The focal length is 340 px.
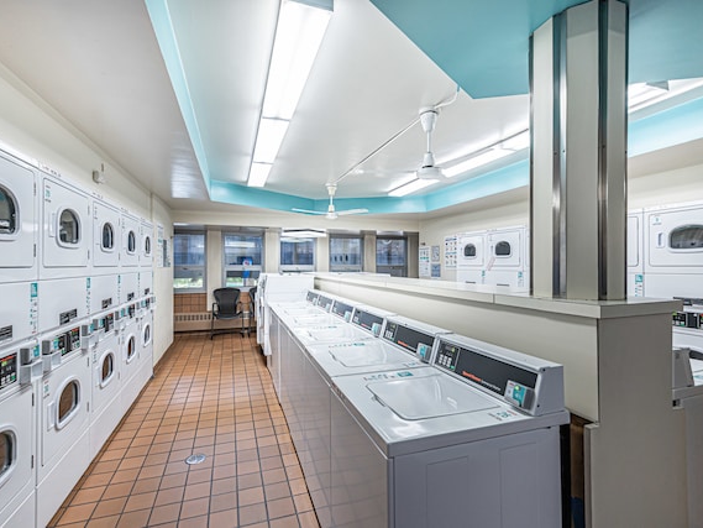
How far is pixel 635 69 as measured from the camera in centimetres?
192

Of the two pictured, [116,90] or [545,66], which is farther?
[116,90]

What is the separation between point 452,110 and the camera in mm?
3038

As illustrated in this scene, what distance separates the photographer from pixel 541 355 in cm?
145

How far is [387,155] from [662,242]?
2884 millimetres

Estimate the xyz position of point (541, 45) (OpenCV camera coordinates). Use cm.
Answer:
(90, -104, 164)

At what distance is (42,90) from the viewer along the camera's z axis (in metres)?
1.99

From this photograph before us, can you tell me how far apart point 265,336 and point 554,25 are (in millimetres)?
4482

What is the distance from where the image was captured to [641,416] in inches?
52.3

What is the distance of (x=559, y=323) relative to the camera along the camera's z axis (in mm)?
1394

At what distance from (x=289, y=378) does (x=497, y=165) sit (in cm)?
384

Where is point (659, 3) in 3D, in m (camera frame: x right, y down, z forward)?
(1.30, -1.10, 1.46)

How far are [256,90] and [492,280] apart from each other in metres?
4.30

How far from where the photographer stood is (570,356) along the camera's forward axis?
1.35 meters

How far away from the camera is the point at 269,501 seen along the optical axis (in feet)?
6.83

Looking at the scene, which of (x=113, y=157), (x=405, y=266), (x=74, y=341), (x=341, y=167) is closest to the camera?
(x=74, y=341)

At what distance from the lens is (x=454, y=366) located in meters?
1.57

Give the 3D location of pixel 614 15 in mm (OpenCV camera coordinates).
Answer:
(1126, -1063, 1477)

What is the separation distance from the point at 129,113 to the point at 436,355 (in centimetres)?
249

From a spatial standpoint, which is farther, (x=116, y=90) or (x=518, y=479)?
(x=116, y=90)

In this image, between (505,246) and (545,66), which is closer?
(545,66)

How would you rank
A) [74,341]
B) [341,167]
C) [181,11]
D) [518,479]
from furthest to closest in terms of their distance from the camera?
[341,167], [74,341], [181,11], [518,479]

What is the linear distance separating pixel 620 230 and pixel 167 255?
241 inches
